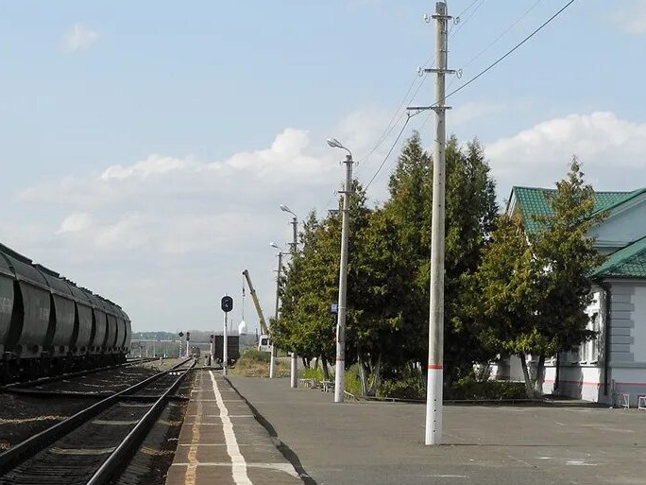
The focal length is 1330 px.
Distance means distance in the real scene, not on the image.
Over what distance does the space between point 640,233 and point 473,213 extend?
673 centimetres

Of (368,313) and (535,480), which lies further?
(368,313)

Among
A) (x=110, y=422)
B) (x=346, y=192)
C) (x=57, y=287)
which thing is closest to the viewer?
(x=110, y=422)

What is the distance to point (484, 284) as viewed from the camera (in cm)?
4083

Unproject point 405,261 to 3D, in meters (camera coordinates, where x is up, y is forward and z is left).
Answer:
(-0.60, 42.20, -2.62)

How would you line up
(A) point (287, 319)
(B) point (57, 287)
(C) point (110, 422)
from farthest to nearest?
(A) point (287, 319) > (B) point (57, 287) > (C) point (110, 422)

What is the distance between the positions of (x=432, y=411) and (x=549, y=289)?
18.6m

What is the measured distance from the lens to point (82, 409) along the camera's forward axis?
3250 centimetres

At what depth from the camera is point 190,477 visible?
15.0m

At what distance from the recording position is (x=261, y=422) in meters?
27.3

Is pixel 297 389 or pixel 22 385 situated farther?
pixel 297 389

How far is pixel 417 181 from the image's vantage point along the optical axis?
153ft

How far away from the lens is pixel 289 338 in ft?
178

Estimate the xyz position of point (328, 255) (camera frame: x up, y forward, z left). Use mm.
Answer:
(-439, 44224, -177)

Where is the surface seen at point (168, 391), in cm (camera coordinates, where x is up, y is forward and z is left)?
(-451, 4069, 465)

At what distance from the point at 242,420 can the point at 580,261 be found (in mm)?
15790

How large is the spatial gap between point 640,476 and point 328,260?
92.1 feet

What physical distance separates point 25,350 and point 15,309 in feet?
7.27

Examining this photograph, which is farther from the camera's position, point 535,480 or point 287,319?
point 287,319

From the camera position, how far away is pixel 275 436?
23080 millimetres

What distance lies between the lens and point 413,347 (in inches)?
1642

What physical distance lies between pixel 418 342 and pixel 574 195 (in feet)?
21.9

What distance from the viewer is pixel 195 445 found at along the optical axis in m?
20.3
